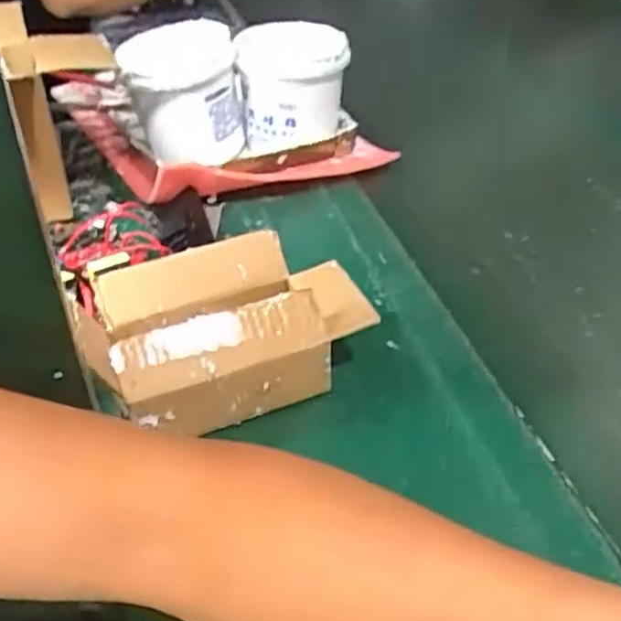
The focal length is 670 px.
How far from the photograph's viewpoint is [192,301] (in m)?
0.517

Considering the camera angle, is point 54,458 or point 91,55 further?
point 91,55

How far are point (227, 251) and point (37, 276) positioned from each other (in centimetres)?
21.2

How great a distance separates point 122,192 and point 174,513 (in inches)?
20.83

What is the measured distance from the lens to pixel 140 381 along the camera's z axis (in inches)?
17.25

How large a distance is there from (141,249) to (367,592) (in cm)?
40.6

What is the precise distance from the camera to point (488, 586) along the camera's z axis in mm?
265

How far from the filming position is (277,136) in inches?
29.29

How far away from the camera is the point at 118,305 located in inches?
20.93

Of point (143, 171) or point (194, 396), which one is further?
point (143, 171)

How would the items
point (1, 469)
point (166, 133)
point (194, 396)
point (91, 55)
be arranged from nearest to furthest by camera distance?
point (1, 469) → point (194, 396) → point (91, 55) → point (166, 133)

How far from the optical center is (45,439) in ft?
0.905

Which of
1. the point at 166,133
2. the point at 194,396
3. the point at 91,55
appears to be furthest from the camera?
the point at 166,133

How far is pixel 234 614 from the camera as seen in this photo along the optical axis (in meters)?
0.288

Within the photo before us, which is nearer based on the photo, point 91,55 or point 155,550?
point 155,550

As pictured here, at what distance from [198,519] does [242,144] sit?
59.6 centimetres

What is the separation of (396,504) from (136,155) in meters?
0.589

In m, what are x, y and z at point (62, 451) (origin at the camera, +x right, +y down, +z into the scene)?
(-0.102, 0.058, 0.276)

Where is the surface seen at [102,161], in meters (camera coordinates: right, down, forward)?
(-0.240, -0.173, 0.780)

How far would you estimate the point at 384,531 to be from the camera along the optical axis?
280mm

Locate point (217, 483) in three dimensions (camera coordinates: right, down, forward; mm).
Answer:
(-39, 73, 284)

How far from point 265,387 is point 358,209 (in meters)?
0.282

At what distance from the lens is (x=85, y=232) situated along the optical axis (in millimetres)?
649
